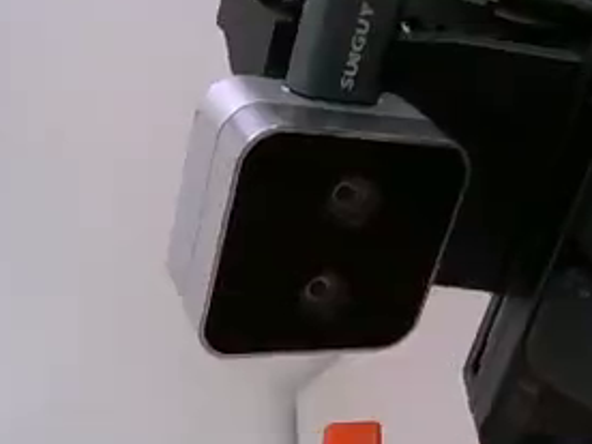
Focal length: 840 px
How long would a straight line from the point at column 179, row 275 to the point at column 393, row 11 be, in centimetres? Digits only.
5.6
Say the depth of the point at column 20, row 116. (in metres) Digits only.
0.905
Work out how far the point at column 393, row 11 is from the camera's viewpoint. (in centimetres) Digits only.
13.1
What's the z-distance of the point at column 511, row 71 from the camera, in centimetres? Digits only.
14.7
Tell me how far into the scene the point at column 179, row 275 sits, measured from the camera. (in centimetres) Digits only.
14.3
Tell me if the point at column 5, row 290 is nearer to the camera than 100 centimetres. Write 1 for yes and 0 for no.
1
